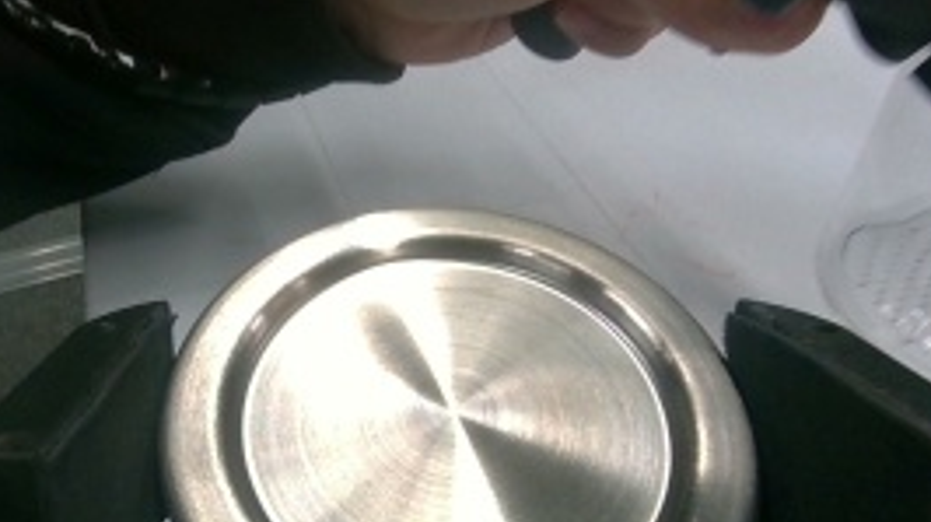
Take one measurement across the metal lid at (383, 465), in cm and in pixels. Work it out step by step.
True size: about 5.9 cm
Edges: (166, 465), (750, 465)
Size in pixels = 750 - 166 = 584 px
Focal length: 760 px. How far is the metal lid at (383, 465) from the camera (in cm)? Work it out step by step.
Distance from the camera = focal length * true size / size in pixels = 760 * 5.9 / 584 = 7.7 cm
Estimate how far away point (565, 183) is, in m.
0.31
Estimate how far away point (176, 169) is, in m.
0.33
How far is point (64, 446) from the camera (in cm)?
6.4
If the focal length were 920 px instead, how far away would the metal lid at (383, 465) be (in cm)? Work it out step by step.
Distance from the camera = focal length * true size / size in pixels = 920 * 5.9 / 584 = 9.3 cm
